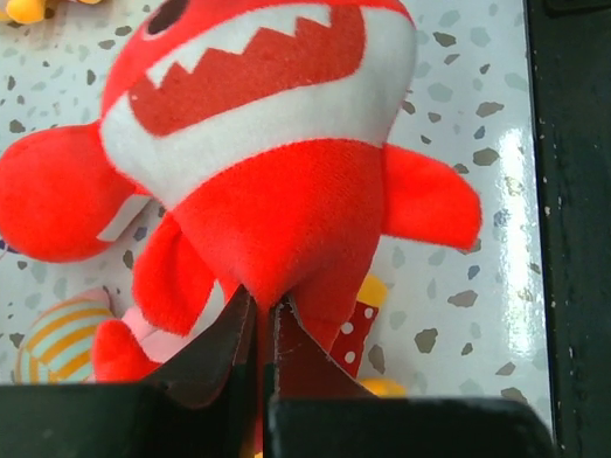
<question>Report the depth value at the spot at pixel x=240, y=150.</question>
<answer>approximately 12.8 cm</answer>
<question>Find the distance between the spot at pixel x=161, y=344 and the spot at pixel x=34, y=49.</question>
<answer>approximately 39.3 cm</answer>
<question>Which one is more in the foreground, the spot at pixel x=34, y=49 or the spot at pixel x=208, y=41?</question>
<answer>the spot at pixel x=208, y=41</answer>
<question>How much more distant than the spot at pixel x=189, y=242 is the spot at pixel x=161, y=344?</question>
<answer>approximately 16.6 cm</answer>
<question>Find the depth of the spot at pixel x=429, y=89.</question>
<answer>approximately 37.8 cm</answer>
